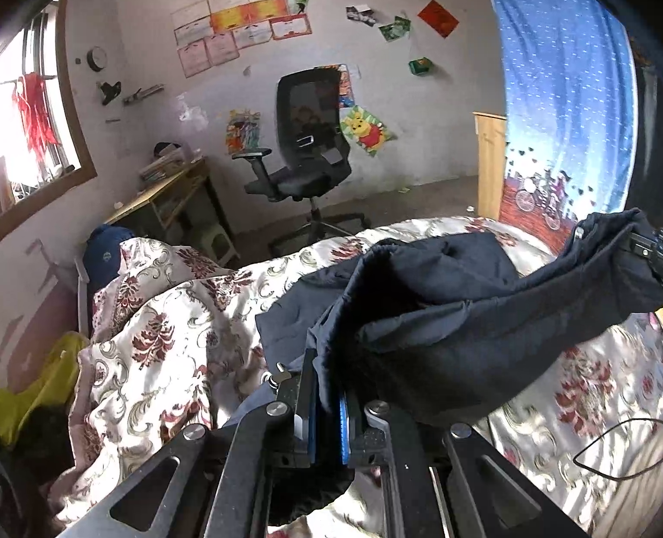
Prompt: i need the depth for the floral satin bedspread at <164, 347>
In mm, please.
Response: 469mm.

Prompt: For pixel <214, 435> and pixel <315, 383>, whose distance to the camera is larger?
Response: Pixel <315, 383>.

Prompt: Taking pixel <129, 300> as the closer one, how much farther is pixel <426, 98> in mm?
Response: 1258mm.

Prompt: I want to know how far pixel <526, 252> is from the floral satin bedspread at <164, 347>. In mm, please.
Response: 834mm.

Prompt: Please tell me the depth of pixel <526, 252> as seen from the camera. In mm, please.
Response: 493mm.

